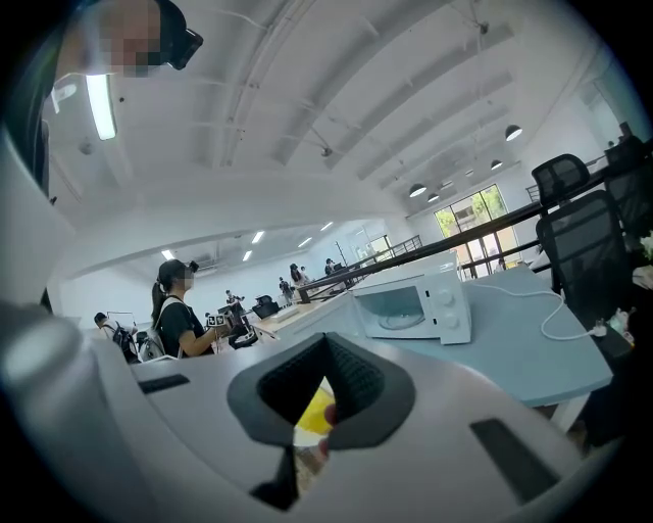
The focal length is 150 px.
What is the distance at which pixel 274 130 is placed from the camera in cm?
220.6

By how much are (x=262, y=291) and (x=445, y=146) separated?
313.42 inches

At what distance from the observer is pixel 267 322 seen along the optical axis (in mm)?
1887

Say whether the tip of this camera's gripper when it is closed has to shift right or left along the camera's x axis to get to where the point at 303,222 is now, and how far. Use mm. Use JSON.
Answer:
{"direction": "left", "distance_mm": 491}

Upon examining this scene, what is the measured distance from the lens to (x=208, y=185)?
2.03 m

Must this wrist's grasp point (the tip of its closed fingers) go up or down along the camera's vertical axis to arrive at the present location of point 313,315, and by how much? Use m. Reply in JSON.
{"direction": "down", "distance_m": 0.155}

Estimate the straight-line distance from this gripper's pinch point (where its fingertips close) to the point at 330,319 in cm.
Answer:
51.3

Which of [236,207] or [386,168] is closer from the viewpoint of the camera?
[236,207]

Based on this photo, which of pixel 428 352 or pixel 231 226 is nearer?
pixel 428 352

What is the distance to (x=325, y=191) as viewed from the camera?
3.73 meters

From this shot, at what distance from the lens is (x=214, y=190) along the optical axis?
6.855ft

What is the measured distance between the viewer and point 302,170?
338.8 centimetres

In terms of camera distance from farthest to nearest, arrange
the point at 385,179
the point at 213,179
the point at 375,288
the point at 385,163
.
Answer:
the point at 385,179 → the point at 385,163 → the point at 213,179 → the point at 375,288

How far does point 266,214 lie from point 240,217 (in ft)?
1.58

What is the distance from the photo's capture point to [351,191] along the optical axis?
4389 mm

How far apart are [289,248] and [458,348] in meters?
5.47

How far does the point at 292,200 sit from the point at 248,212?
0.98m

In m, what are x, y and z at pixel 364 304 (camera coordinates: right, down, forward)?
(0.175, 0.221, 0.706)

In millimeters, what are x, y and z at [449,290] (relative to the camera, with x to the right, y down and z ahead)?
(337, 89, 359)

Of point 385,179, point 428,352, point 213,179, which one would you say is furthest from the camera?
point 385,179

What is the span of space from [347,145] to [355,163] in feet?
2.96

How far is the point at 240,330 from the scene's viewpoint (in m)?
2.68

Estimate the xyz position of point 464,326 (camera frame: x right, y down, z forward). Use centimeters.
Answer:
(39.6, 19.6, 33.8)

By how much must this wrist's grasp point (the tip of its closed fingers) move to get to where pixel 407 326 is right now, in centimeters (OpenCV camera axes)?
(32.1, 21.4, 43.5)

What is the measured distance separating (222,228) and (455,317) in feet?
8.81

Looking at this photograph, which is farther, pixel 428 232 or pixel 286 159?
pixel 428 232

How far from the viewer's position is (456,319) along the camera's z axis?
35.0 centimetres
